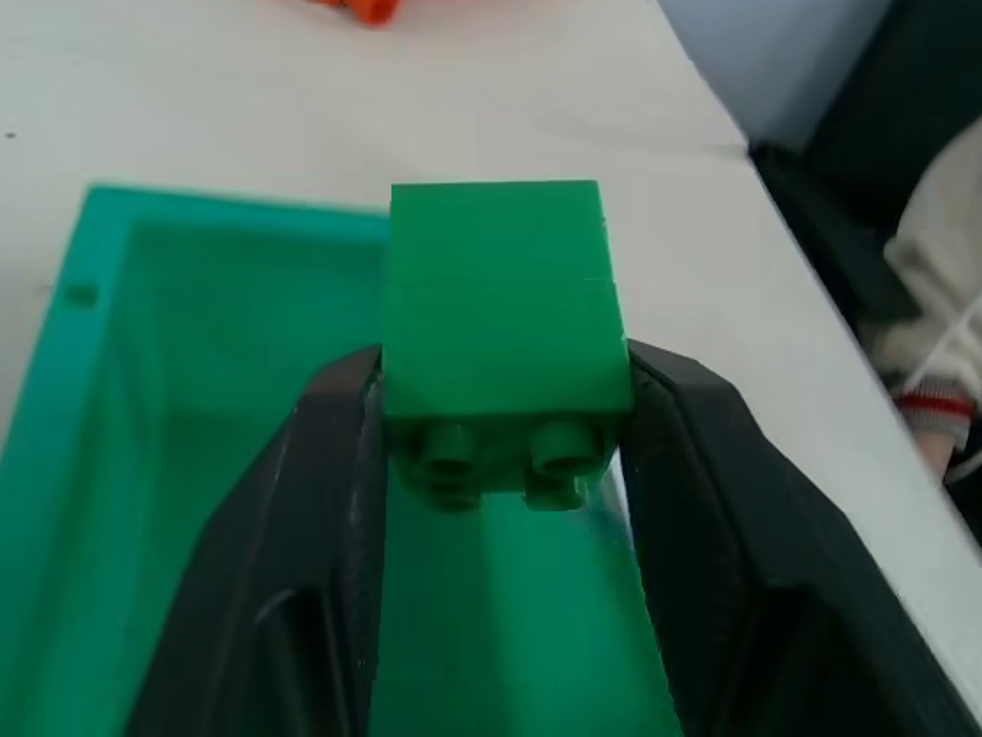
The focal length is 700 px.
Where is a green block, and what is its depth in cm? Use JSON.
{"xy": [505, 357], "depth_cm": 8.8}
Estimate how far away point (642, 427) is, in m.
0.084
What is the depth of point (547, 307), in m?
0.091
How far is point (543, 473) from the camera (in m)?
0.093
